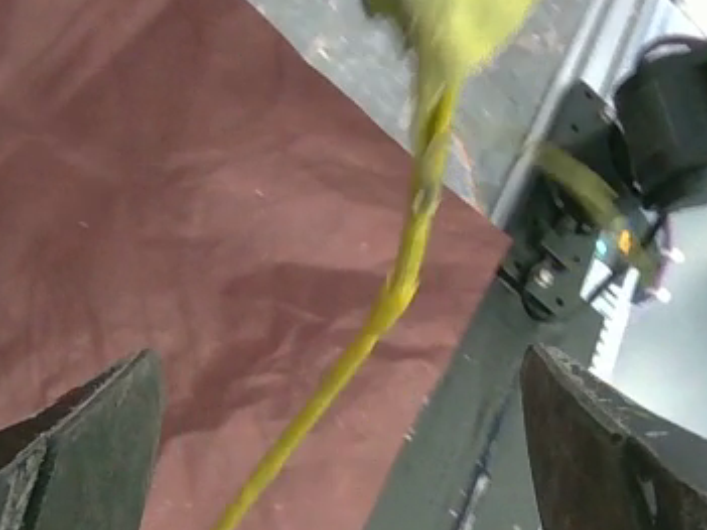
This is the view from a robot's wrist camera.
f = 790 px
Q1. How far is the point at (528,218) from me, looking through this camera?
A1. approx. 21.1 inches

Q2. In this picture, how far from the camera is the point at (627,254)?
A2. approx. 23.2 inches

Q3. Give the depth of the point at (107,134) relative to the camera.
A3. approx. 15.6 inches

